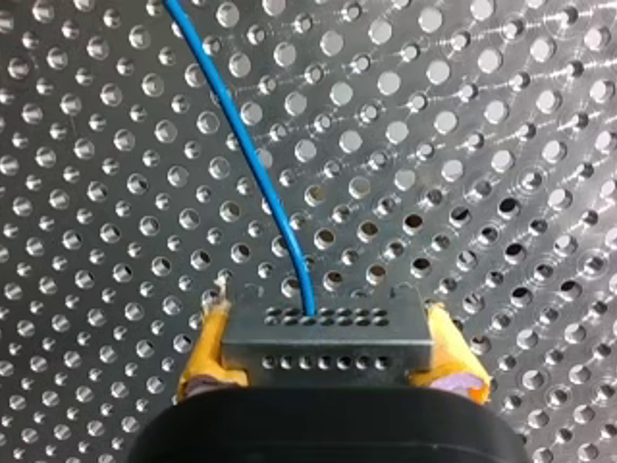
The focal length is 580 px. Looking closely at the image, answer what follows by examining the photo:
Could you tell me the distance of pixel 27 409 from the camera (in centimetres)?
30.9

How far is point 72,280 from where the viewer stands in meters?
0.286

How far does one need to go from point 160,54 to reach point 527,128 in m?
0.157

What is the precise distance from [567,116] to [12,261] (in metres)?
0.262

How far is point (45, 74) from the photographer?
10.35 inches

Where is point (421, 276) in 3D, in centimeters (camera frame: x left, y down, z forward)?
(-5.1, 2.0, 25.9)

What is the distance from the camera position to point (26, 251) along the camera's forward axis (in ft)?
0.938

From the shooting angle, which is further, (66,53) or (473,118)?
(66,53)

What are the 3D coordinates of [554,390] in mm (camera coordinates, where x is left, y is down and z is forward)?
(-111, 72, 261)

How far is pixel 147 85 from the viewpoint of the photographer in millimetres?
258

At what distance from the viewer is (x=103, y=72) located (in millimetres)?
258

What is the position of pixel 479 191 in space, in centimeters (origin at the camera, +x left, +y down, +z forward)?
(-7.3, -1.7, 24.7)

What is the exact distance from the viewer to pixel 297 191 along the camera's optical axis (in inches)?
10.13

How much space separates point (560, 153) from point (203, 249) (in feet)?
0.527

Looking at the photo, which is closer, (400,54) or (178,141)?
(400,54)

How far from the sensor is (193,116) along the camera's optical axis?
25.7cm

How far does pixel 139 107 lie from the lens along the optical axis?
10.25 inches

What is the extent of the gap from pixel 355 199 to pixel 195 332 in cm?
10.2

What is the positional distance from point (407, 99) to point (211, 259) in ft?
0.374

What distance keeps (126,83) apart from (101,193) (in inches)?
2.08
